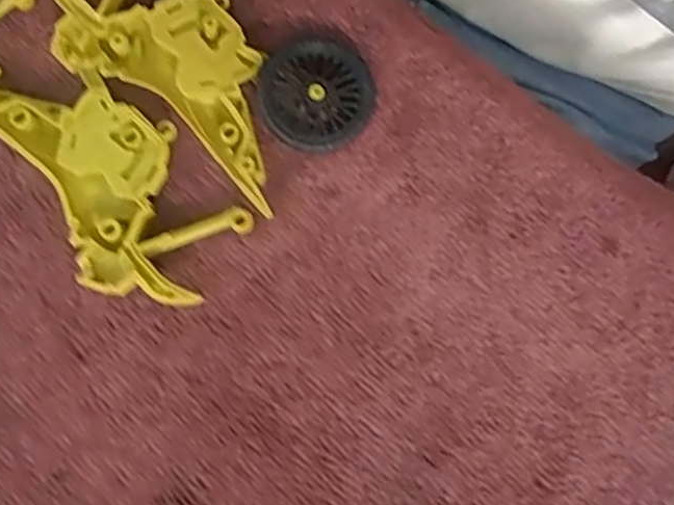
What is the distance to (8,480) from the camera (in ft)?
0.753

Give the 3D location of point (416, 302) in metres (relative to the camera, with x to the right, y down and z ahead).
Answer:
(0.026, 0.015, 0.235)

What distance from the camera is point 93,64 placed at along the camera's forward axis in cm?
22.1

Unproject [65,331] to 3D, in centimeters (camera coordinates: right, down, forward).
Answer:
(-8.9, 2.5, 23.1)

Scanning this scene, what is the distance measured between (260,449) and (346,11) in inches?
5.80

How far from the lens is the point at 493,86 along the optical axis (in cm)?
24.0

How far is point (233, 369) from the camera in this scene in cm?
23.3

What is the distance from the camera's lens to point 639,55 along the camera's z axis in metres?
0.359

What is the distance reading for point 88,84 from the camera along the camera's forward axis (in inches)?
8.76

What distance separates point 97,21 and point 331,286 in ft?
0.383

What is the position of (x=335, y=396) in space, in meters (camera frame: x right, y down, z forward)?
(-0.001, 0.045, 0.233)

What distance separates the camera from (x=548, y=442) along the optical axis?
23.5 cm

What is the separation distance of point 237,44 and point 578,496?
180 mm

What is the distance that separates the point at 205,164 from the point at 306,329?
6.4cm

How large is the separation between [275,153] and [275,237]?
1.11 inches

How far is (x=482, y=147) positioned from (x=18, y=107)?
154mm

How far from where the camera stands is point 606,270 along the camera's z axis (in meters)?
0.236

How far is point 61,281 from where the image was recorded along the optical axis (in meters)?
0.230
